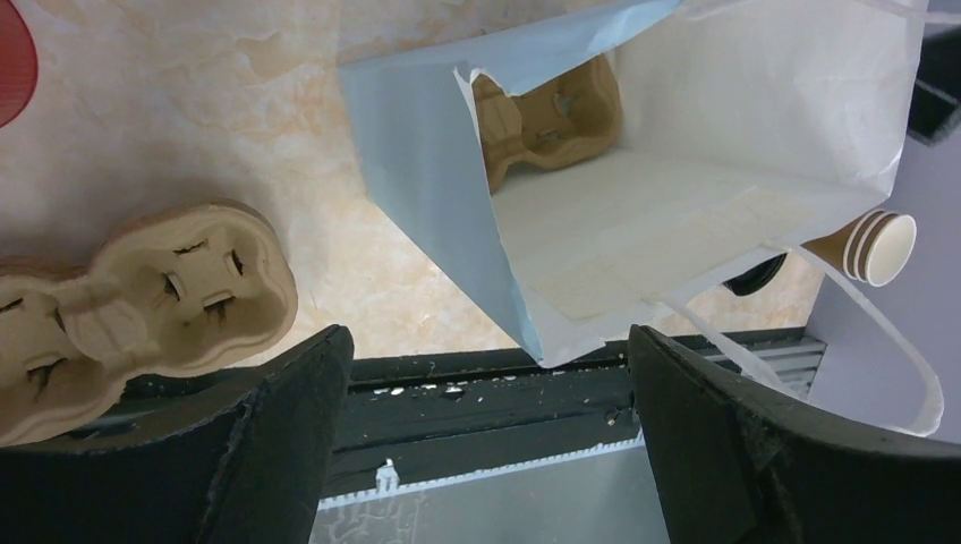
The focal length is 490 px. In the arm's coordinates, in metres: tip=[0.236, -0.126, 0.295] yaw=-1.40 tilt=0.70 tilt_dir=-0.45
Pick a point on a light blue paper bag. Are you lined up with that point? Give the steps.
Light blue paper bag: at (431, 215)
Spot straight below the gripper: (331, 195)
Error right in the image ≈ 0.020 m
Error up in the image ≈ 0.015 m, ignoring height (the point only appears below the landing spot because of the viewpoint)
Image right, in the arm's axes = (cos(yaw), sin(yaw)) = (cos(-1.40), sin(-1.40)) = (0.170, -0.985)
Image up, in the arm's axes = (-sin(yaw), cos(yaw)) = (0.985, 0.170)
Move = error right × image right + error up × image up = 0.020 × (0.170, -0.985) + 0.015 × (0.985, 0.170) = (0.018, -0.017) m
New position = tip + move = (0.236, -0.126) + (0.018, -0.017) = (0.254, -0.143) m
Distance to move = √(0.018² + (-0.017)²) = 0.025 m
Lined up (within 0.02 m)? 0.025 ≥ 0.02, so no
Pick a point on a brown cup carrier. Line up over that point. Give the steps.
Brown cup carrier: at (550, 108)
Spot straight below the gripper: (331, 195)
Error right in the image ≈ 0.188 m
Error up in the image ≈ 0.067 m
Image right, in the arm's axes = (cos(yaw), sin(yaw)) = (cos(-1.40), sin(-1.40)) = (0.170, -0.985)
Image up, in the arm's axes = (-sin(yaw), cos(yaw)) = (0.985, 0.170)
Move = error right × image right + error up × image up = 0.188 × (0.170, -0.985) + 0.067 × (0.985, 0.170) = (0.098, -0.174) m
New position = tip + move = (0.236, -0.126) + (0.098, -0.174) = (0.334, -0.300) m
Distance to move = √(0.098² + (-0.174)²) = 0.200 m
Already lined up (within 0.02 m)? 0.200 ≥ 0.02, so no
